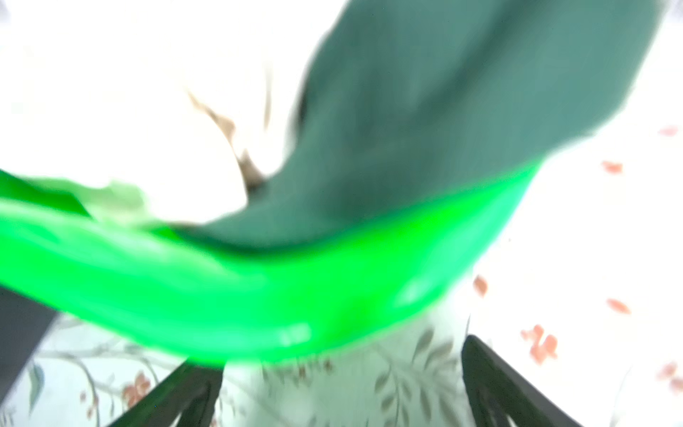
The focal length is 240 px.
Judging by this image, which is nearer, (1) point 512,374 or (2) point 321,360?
(1) point 512,374

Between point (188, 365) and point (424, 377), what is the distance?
0.320 feet

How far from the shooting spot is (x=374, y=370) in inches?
4.57

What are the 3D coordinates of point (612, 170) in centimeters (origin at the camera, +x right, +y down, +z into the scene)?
(15.4, -2.3, 13.6)

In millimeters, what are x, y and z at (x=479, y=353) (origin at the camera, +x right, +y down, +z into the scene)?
(47, 45, 82)

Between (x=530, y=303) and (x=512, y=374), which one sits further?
(x=530, y=303)

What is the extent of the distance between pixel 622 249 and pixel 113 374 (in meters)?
0.283

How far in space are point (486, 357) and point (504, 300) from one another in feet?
0.166

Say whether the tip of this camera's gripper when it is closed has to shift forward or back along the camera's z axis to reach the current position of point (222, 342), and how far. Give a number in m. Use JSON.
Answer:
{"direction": "back", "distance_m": 0.050}

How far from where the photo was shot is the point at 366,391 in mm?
113

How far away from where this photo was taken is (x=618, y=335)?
0.104 m

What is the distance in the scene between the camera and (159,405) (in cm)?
6.3

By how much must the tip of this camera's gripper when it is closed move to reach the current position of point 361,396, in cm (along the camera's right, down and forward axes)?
(1.0, 2.9, 1.9)

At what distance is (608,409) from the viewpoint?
9.5 centimetres

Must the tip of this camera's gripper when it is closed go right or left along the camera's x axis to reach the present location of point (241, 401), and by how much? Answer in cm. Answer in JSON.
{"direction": "left", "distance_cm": 5.0}

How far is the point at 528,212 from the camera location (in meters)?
0.134

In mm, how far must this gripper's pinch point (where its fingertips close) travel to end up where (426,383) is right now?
48

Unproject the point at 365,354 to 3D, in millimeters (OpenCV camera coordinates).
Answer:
(12, 66, 120)

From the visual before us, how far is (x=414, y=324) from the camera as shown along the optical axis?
0.121m

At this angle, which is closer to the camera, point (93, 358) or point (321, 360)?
point (321, 360)

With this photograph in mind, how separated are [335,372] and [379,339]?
26 mm

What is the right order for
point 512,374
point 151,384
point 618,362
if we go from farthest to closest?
point 151,384
point 618,362
point 512,374

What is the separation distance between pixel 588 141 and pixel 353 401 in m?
0.175

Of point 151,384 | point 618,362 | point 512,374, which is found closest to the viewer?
point 512,374

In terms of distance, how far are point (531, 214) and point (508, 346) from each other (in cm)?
6.8

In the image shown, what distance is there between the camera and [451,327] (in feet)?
0.386

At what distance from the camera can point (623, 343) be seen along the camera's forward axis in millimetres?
103
